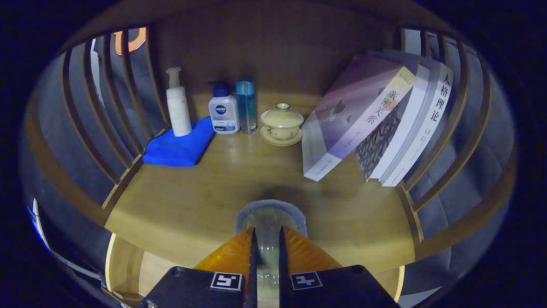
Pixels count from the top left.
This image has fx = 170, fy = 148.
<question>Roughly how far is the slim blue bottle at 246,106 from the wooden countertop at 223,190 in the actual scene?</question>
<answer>19.3cm</answer>
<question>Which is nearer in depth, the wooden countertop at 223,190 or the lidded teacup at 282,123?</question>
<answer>The wooden countertop</answer>
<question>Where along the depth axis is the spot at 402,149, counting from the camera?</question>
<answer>20.4cm</answer>
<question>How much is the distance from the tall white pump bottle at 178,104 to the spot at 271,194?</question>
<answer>28.8cm</answer>
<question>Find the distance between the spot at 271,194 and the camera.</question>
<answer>24.5cm</answer>
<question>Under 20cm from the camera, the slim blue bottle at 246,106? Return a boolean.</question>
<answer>False</answer>
